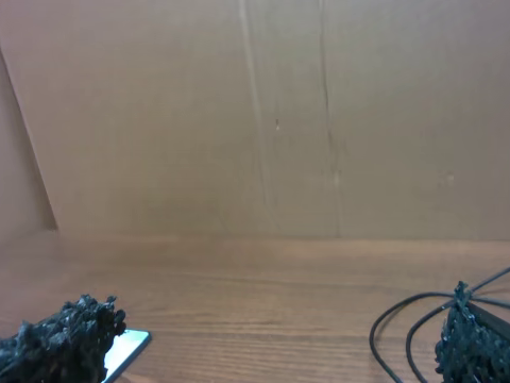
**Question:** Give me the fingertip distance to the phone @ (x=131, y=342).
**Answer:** 43.2 centimetres

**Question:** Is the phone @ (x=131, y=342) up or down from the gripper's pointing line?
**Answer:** down

